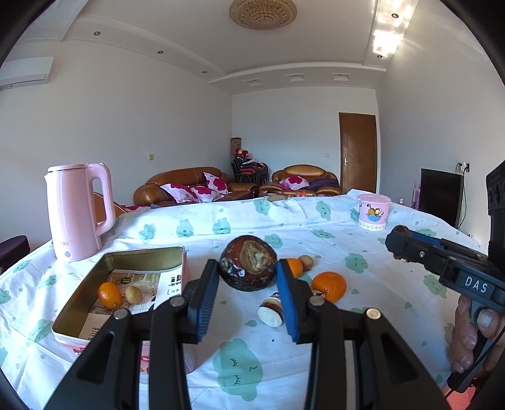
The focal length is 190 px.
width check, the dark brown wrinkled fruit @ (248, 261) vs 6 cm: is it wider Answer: No
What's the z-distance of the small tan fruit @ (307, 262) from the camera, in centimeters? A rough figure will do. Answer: 29 cm from the camera.
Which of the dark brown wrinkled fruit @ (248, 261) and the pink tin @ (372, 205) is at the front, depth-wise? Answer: That's the dark brown wrinkled fruit.
